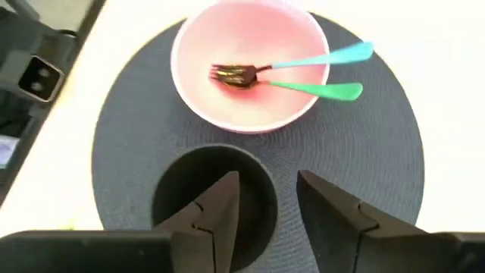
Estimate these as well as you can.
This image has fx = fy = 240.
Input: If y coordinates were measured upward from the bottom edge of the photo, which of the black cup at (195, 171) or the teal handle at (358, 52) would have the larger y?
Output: the teal handle
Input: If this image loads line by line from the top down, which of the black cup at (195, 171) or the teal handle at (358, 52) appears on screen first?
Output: the teal handle
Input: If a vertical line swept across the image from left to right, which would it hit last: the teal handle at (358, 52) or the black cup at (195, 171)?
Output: the teal handle
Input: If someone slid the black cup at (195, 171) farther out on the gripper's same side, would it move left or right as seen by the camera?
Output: left
